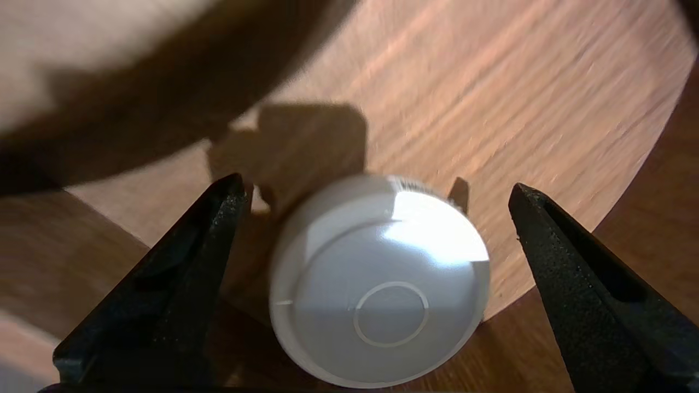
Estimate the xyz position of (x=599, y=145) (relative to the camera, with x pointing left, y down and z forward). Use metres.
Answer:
(-0.128, -0.026, 0.181)

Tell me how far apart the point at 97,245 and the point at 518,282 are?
20.5 cm

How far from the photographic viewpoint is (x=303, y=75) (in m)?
0.154

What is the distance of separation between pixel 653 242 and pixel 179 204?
222mm

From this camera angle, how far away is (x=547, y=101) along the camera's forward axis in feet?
0.562

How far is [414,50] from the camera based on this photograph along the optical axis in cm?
15.7

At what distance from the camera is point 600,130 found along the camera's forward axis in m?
0.179

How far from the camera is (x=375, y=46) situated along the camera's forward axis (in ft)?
0.505

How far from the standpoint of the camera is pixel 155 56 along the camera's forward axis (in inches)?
5.68

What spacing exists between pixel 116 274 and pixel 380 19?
0.484ft

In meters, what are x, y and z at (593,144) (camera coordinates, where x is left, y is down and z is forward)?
(-0.125, -0.027, 0.181)

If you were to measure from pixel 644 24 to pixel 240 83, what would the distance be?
0.187m

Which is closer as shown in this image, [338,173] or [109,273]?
[109,273]

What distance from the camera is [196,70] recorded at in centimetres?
14.8

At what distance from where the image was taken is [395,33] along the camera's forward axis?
0.153m

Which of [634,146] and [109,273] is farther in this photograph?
[634,146]

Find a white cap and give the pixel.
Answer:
(377, 288)
